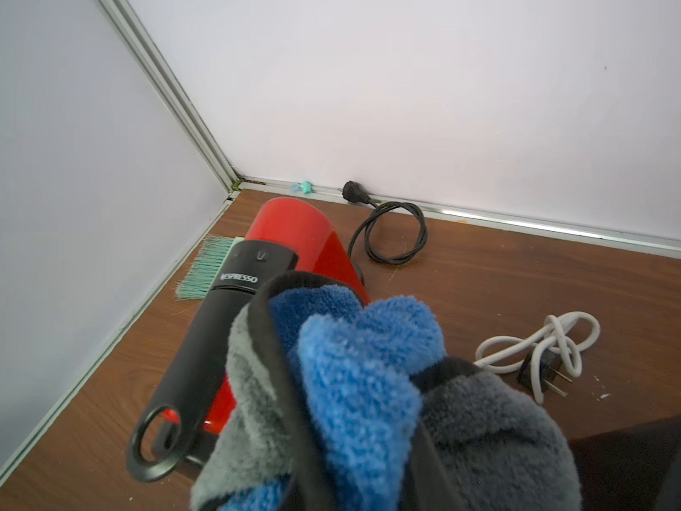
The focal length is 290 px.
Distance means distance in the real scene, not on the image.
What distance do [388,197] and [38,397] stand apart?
635 mm

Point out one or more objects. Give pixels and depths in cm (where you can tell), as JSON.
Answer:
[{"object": "white cord", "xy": [542, 349]}, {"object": "black cord", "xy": [387, 233]}, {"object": "cloth", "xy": [356, 377]}, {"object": "red machine", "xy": [291, 239], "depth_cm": 25.0}]

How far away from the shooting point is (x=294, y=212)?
0.876ft

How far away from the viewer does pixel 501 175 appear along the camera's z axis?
40.1 cm

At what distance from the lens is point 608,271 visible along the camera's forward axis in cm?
35.5

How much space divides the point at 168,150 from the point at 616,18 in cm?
65.9

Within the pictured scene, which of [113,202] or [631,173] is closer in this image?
[631,173]

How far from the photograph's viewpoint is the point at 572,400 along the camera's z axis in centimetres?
28.8

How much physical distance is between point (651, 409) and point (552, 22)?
0.37 m

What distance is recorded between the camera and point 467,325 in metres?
0.36

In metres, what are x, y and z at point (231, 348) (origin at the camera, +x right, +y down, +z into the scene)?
(-0.031, 0.025, 0.084)

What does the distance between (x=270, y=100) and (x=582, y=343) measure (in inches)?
21.40

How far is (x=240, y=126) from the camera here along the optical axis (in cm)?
56.3

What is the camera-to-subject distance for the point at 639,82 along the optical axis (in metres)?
0.26

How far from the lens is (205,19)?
0.42 metres

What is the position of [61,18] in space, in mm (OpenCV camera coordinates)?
(-380, -301, 415)

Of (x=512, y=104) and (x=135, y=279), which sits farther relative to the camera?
(x=135, y=279)

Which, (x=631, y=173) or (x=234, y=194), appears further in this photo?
(x=234, y=194)
